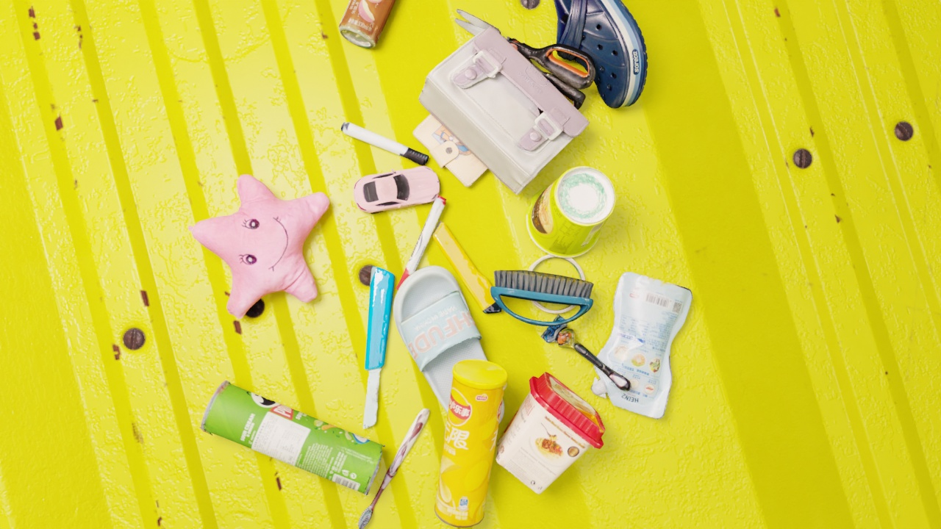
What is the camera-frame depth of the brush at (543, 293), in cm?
92.7
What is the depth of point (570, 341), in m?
0.930
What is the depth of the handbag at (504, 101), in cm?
92.9
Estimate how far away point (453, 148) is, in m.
0.955
